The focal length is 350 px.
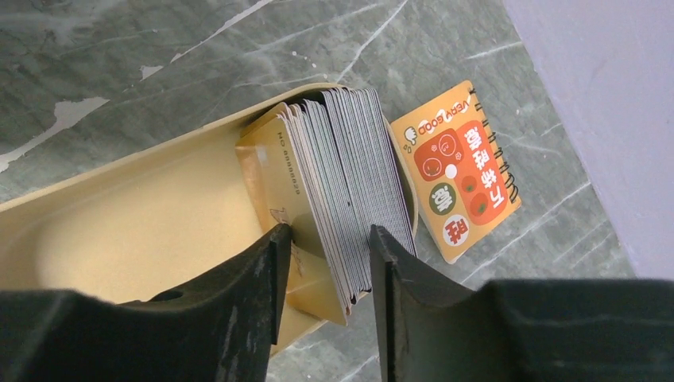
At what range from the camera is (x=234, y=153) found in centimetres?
18.0

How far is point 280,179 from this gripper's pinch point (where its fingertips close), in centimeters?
3.2

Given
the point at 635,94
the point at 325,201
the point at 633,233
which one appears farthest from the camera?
the point at 633,233

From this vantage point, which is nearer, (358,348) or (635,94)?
(358,348)

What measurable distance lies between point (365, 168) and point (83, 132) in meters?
0.128

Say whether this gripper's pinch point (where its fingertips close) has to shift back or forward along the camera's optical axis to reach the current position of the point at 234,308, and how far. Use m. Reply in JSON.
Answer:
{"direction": "back", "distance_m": 0.065}

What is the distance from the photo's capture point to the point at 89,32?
6.11 inches

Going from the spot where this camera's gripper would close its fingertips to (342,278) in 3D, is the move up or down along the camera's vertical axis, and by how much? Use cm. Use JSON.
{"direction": "down", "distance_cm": 1.9}

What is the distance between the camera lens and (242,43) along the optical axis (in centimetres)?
18.5

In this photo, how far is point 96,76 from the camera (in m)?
0.156

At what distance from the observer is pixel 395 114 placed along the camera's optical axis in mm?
228

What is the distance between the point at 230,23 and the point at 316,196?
112mm

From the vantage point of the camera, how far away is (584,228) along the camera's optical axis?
1.054 ft

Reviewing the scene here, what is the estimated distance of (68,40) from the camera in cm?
15.2

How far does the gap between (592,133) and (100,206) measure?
36.3cm

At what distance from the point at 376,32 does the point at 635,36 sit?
0.178 metres

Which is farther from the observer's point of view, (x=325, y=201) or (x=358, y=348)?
(x=358, y=348)

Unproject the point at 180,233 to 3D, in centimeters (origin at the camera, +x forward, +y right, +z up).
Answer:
(16.9, -8.0, -2.2)

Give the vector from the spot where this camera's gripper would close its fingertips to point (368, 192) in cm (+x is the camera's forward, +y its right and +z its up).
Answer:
(0.2, 1.7, 1.7)

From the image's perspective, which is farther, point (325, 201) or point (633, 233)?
point (633, 233)

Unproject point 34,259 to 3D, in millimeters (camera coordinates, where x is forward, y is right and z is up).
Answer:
(145, -131, -30)

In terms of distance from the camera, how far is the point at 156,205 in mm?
164

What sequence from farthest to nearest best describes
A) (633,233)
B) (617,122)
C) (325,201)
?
(633,233), (617,122), (325,201)

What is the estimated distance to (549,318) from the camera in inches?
1.29

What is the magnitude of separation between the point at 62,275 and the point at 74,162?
50 mm

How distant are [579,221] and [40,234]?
15.34 inches

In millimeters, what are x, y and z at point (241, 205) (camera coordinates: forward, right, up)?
(182, -54, -9)
